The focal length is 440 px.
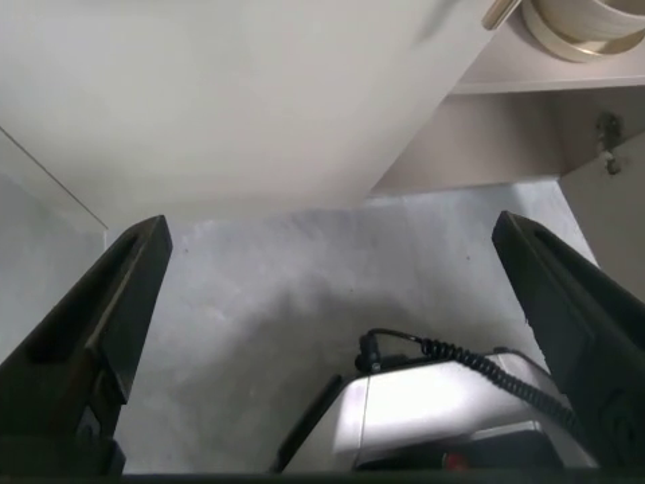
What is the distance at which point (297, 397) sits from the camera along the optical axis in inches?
28.36

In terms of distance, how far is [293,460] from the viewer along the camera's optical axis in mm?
508

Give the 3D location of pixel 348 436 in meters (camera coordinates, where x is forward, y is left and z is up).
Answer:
(0.515, -0.030, -0.228)

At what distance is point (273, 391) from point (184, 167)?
422 millimetres

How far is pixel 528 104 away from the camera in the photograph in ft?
2.582

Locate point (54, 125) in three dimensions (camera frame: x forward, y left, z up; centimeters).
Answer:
(33.4, 21.1, 9.2)

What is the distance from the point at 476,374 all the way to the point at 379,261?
0.303 m

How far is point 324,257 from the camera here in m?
0.787

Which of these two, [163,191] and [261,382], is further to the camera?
[261,382]

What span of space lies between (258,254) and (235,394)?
0.235m

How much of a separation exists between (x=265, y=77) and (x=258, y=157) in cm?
14.2

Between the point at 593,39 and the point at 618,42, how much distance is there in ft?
0.114

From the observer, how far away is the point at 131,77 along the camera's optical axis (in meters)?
0.295

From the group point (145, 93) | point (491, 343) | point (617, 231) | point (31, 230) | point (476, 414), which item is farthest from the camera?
point (491, 343)

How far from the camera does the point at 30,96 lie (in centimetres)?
29.5

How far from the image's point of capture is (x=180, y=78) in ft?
1.006

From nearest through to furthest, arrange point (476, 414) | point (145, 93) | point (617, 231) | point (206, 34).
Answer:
1. point (206, 34)
2. point (145, 93)
3. point (476, 414)
4. point (617, 231)

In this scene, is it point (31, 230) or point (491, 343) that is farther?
point (491, 343)

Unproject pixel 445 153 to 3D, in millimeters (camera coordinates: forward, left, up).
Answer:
(728, -199, 144)

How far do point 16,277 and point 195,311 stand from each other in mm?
326

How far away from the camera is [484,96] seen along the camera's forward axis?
77.3cm

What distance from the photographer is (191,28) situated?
0.262m

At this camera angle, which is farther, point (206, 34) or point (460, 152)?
point (460, 152)
